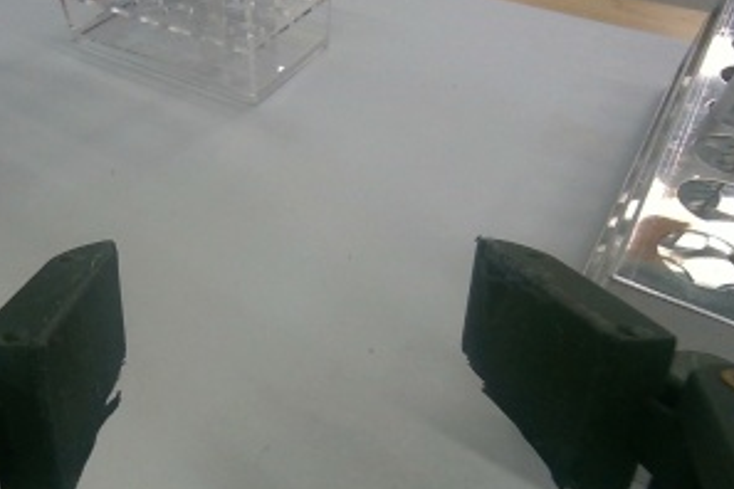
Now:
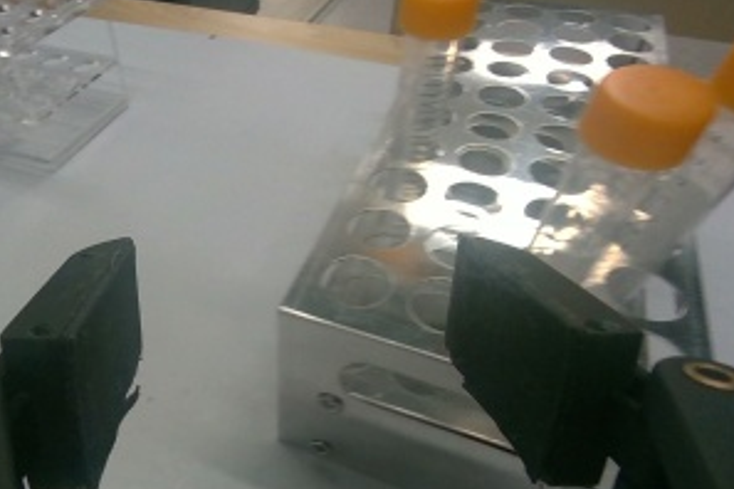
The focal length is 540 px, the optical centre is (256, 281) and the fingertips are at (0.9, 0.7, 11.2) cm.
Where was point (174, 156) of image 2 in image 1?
[381, 102]
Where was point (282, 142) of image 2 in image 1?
[499, 100]
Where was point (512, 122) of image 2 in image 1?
out of view
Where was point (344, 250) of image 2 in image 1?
[676, 221]
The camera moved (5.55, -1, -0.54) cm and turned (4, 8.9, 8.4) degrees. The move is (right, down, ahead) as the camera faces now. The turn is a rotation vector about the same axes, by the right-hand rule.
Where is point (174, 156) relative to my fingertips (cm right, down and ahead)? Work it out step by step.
Same point in image 1: (381, 102)
Lens distortion: small
With the camera's turn undone = (381, 102) rotated by (-4, -8.9, -8.4) degrees = (270, 136)
Disparity in x = 270 - 174 = 96 px
Pixels from centre = 270 - 256 = 14 px
Depth = (focal length * move right - pixels from centre * move ahead) / disparity = (540 * 5.55 - 14 * (-0.54)) / 96 = (2997 - (-7.56)) / 96 = 3004.56 / 96 = 31.3 cm
Right of the camera = (x - centre x) * depth / focal length = (174 - 256) * 31.3 / 540 = -4.8 cm
Down from the camera = (y - centre y) * depth / focal length = (156 - 281) * 31.3 / 540 = -7.2 cm
From the fingertips = (right, down, depth) - fingertips = (-4.8, -7.2, 31.3) - (0.9, 0.7, 11.2) = (-5.7, -7.9, 20.1) cm
Would the fingertips close on that exact spot? no
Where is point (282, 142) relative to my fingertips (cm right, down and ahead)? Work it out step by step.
Same point in image 1: (499, 100)
Lens distortion: small
With the camera's turn undone = (499, 100) rotated by (-4, -8.9, -8.4) degrees = (377, 124)
Disparity in x = 377 - 282 = 95 px
Pixels from centre = 377 - 256 = 121 px
Depth = (focal length * move right - pixels from centre * move ahead) / disparity = (540 * 5.55 - 121 * (-0.54)) / 95 = (2997 - (-65.34)) / 95 = 3062.34 / 95 = 32.2 cm
Right of the camera = (x - centre x) * depth / focal length = (282 - 256) * 32.2 / 540 = 1.6 cm
Down from the camera = (y - centre y) * depth / focal length = (142 - 281) * 32.2 / 540 = -8.3 cm
From the fingertips = (right, down, depth) - fingertips = (1.6, -8.3, 32.2) - (0.9, 0.7, 11.2) = (0.7, -9.0, 21.0) cm
Would the fingertips close on that exact spot? no
